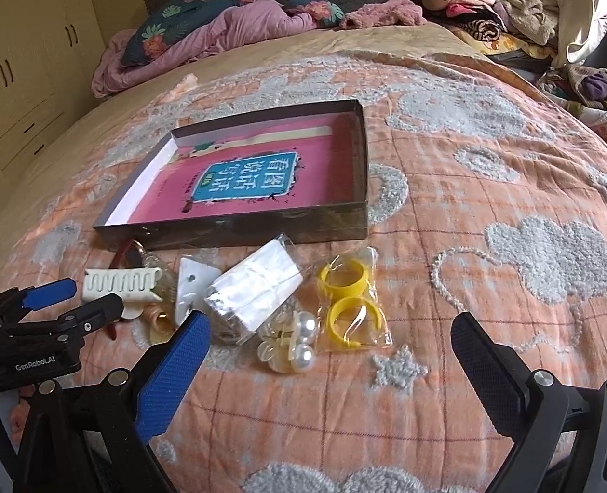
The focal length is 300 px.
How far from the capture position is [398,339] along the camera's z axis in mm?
186

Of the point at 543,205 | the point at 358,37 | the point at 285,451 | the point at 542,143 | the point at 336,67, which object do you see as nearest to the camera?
the point at 285,451

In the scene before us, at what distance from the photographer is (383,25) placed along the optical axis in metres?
1.115

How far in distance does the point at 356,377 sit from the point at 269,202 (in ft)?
0.633

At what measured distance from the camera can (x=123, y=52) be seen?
1189 millimetres

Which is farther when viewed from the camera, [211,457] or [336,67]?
[336,67]

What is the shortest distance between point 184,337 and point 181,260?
0.153 m

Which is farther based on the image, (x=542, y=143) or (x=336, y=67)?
(x=336, y=67)

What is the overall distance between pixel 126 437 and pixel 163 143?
454mm

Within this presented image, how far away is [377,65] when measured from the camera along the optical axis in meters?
0.609

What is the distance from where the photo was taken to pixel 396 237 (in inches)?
9.43

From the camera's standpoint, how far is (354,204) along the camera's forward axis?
0.221 m

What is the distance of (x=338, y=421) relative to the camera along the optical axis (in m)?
0.161

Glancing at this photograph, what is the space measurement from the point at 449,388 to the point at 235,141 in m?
0.409

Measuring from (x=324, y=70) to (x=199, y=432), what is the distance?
0.724 meters

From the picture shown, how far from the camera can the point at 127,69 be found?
1.228 meters

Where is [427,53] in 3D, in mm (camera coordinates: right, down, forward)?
(345, -556, 664)

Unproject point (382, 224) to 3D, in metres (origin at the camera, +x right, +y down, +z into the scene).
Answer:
(0.069, -0.019, 0.253)

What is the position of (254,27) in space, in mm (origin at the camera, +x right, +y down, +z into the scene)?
(-278, -1104, 1191)

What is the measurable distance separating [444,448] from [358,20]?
1500 mm

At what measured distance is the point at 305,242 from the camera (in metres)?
0.258

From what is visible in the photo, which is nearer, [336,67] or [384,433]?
[384,433]

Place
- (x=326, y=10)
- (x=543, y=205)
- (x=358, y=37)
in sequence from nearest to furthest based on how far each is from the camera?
(x=543, y=205) < (x=358, y=37) < (x=326, y=10)
